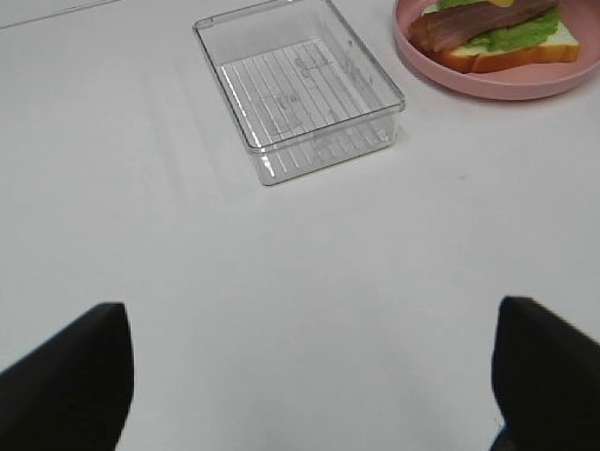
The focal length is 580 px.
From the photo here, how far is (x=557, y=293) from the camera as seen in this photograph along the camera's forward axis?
0.40 metres

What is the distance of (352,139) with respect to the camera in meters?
0.47

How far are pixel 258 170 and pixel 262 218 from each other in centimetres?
4.3

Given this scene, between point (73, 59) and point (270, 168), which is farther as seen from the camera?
point (73, 59)

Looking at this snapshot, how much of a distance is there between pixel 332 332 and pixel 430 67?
10.58 inches

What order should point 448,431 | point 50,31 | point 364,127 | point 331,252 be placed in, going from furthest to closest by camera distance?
point 50,31 > point 364,127 > point 331,252 > point 448,431

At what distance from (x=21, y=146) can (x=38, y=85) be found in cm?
8.6

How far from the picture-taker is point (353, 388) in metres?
0.37

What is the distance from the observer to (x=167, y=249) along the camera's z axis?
444mm

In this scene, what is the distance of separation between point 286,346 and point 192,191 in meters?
0.16

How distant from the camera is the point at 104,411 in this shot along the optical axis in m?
0.11

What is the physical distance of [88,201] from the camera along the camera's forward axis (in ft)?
1.57

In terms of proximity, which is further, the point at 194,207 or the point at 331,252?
the point at 194,207

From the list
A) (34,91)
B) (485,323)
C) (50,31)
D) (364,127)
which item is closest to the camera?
(485,323)

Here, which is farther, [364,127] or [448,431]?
[364,127]

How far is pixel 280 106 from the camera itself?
0.53 meters

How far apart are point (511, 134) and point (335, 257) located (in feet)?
0.64

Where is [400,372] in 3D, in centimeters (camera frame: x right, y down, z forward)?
(6.3, 9.2, 37.2)

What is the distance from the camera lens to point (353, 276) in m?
0.42

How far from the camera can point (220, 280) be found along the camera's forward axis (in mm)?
424

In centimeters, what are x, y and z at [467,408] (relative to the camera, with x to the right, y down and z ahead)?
(10.1, 10.9, 35.7)

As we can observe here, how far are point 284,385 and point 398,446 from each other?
77 millimetres

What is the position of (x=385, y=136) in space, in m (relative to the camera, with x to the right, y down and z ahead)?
(0.072, -0.075, 0.482)
